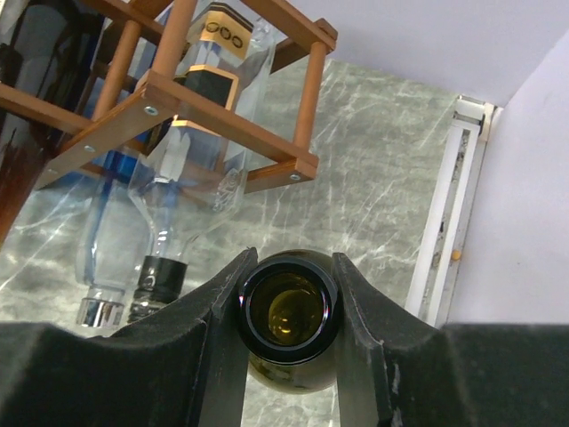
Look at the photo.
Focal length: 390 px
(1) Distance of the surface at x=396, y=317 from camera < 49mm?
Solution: no
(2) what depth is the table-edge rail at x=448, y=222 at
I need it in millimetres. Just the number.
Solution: 431
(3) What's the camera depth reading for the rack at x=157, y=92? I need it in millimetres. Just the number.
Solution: 210
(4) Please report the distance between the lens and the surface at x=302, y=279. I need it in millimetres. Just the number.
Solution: 117
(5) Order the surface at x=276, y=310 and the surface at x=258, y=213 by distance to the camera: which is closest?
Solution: surface at x=276, y=310
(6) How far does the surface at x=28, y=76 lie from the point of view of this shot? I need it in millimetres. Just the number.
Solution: 308
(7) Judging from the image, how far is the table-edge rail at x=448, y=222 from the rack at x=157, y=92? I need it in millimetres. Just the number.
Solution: 346
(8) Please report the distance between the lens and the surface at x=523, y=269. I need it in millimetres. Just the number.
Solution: 288
